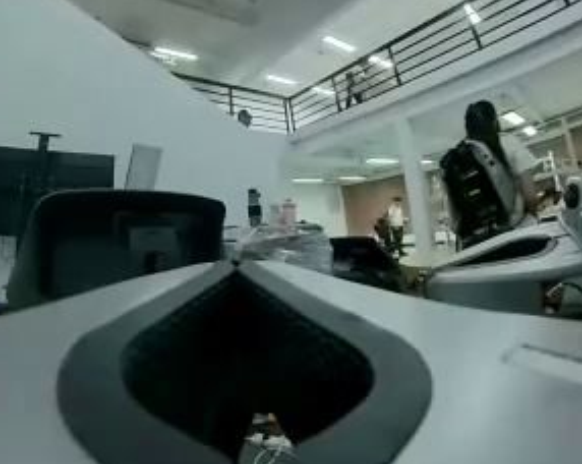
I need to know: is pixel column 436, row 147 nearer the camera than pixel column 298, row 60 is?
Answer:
Yes.
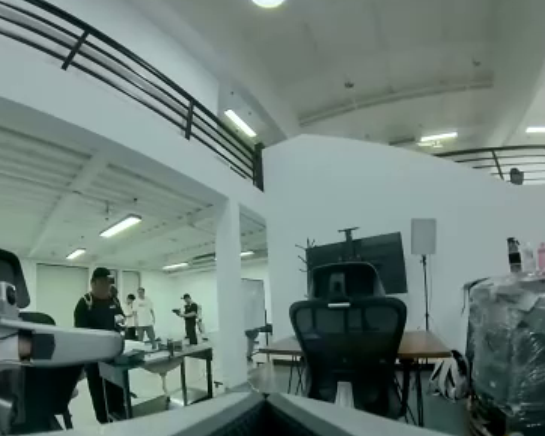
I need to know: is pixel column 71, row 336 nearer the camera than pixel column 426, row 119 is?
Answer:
Yes.
